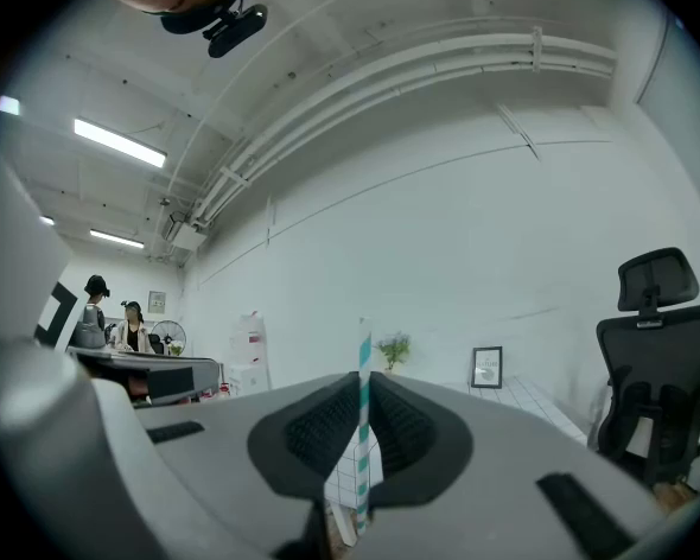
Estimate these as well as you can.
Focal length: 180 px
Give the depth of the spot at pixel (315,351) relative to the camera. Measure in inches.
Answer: 54 inches
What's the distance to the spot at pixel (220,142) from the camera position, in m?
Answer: 2.03 meters
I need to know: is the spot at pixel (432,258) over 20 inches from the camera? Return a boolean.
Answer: true
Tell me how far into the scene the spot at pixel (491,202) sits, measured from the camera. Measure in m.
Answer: 0.89 meters
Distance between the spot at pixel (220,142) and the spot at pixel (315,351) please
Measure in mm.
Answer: 3208 millimeters
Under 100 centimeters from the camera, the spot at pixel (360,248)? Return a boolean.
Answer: false
